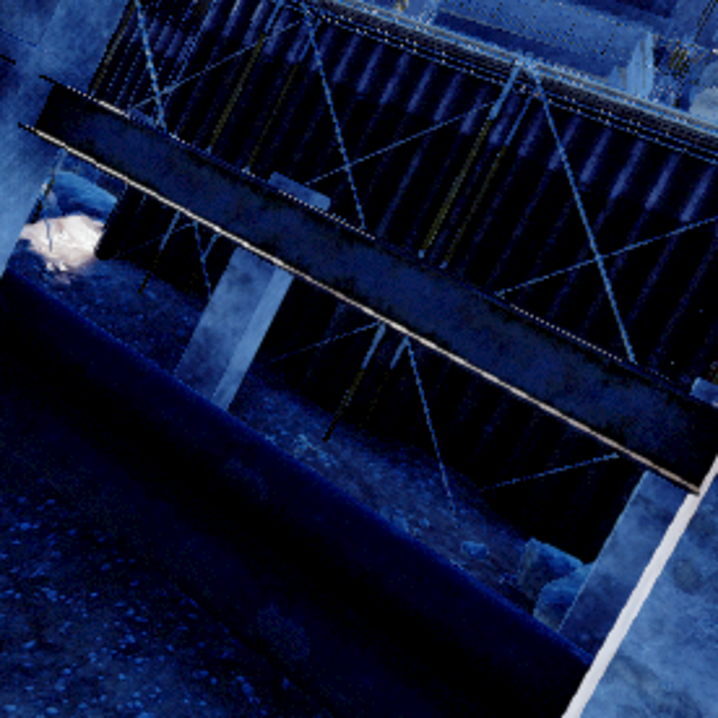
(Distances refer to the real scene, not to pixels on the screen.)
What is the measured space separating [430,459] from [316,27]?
7.66 m

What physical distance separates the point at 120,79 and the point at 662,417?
24619 mm

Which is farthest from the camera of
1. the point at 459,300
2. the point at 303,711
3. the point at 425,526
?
the point at 425,526

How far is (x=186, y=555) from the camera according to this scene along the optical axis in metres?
6.83

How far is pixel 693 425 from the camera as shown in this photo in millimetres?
4095

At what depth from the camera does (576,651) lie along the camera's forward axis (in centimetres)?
656

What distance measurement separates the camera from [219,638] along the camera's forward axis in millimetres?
7296

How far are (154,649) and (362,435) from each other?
7.31 m

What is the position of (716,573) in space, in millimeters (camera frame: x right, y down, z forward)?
(1410, 833, 3820)

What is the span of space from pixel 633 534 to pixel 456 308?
513cm

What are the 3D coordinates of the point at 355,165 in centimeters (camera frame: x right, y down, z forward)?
(-13, -339, 1420)

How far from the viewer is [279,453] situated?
7.23 m

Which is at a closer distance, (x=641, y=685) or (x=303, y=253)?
(x=641, y=685)

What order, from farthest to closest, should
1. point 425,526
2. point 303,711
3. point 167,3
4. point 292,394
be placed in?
point 167,3
point 292,394
point 425,526
point 303,711

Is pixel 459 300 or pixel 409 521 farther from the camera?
pixel 409 521

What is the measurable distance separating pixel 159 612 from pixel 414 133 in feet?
30.7

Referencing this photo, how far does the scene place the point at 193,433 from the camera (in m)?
7.22

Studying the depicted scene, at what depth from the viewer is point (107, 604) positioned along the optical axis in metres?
7.37

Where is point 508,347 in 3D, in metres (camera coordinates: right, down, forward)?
(0.71, -0.09, 4.33)

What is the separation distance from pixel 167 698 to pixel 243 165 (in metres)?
10.4

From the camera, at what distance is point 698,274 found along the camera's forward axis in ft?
41.6

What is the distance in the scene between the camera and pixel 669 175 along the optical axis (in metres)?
12.8

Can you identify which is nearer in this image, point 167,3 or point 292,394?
point 292,394
